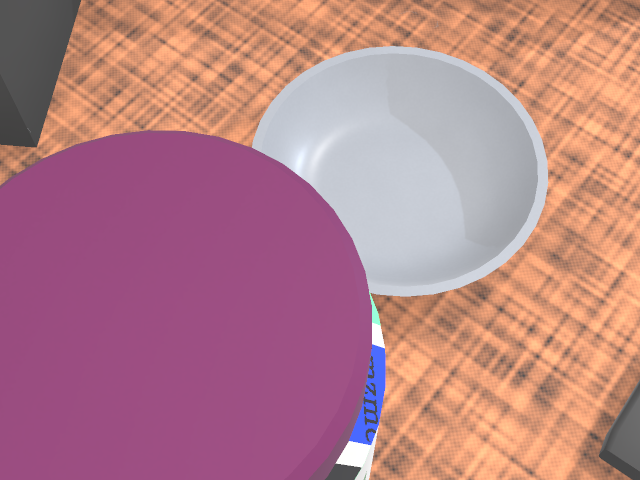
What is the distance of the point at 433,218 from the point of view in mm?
273

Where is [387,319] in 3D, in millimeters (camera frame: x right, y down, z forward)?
(20, 23, 262)

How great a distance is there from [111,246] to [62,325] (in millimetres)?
15

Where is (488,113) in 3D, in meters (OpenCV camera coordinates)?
(0.053, -0.040, 0.282)

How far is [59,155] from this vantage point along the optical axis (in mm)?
150

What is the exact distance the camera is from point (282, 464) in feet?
0.41

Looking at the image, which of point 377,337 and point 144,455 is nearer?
point 144,455

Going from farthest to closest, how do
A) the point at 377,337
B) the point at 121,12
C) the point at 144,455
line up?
the point at 121,12 → the point at 377,337 → the point at 144,455

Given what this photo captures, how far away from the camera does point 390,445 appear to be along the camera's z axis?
244 millimetres

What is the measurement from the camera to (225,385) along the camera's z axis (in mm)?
130

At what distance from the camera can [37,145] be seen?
29.2 cm

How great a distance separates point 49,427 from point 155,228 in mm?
35

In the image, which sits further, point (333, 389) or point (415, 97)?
point (415, 97)

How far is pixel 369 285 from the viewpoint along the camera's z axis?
9.74 inches

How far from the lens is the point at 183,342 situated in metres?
0.13

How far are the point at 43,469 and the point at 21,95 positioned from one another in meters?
0.18

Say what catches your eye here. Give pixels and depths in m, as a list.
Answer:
- bowl (413, 163): 0.283 m

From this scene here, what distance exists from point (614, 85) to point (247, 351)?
213mm
